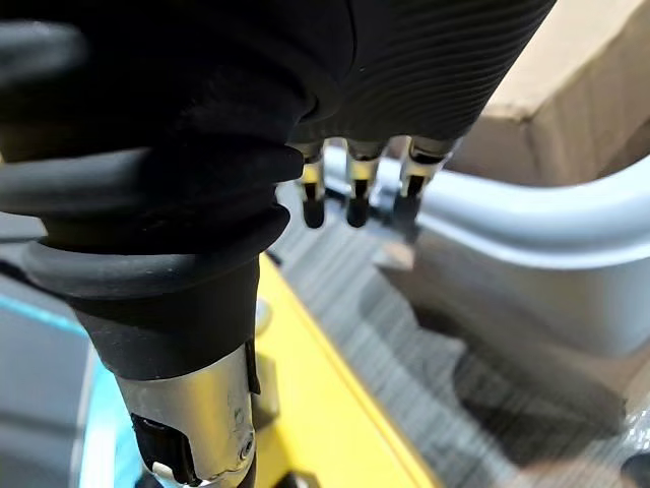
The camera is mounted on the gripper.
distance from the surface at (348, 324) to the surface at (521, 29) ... 74.8 cm
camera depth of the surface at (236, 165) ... 5.7 cm
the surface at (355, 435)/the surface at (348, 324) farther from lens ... the surface at (348, 324)
